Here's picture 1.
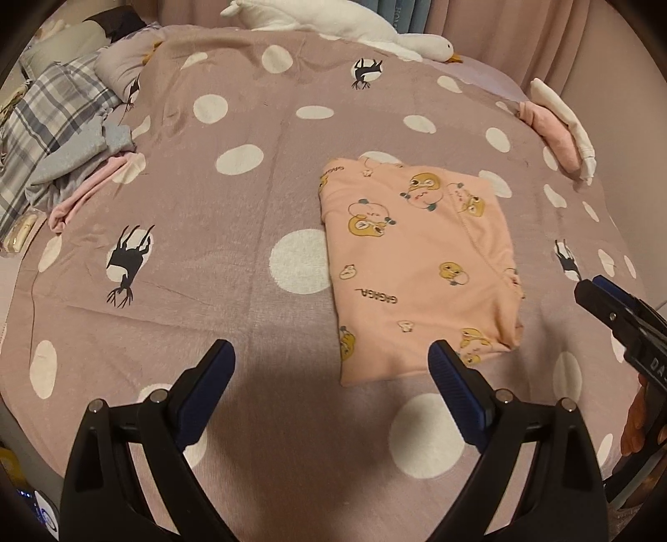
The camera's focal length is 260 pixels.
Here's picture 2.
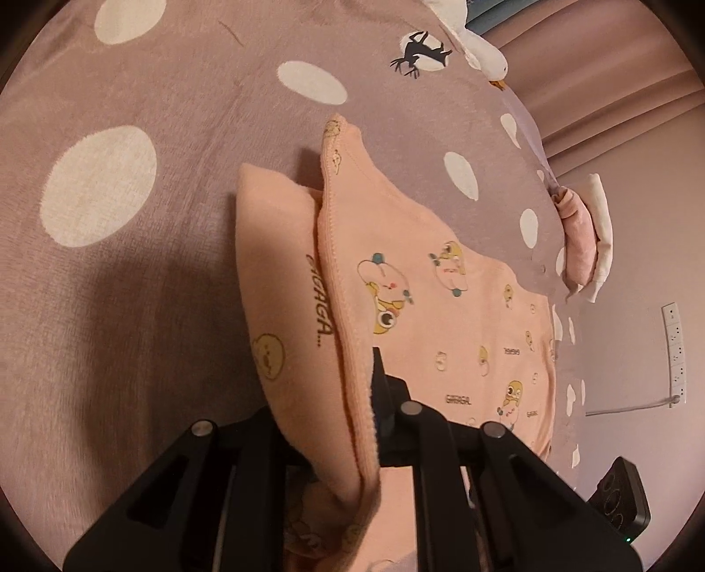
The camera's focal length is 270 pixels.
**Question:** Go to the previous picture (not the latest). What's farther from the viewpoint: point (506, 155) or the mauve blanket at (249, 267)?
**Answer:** point (506, 155)

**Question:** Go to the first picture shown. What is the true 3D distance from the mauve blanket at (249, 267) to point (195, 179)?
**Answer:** Estimated: 165 mm.

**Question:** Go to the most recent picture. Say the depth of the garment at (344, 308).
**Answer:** Roughly 88 mm.

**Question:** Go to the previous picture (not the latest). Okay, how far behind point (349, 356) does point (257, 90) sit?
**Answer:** 223 mm farther.

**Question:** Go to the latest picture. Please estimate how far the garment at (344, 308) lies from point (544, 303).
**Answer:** My estimate is 335 mm.

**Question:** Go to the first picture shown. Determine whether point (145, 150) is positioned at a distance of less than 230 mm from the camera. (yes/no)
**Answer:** no

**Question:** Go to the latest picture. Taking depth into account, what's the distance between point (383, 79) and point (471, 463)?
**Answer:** approx 321 mm

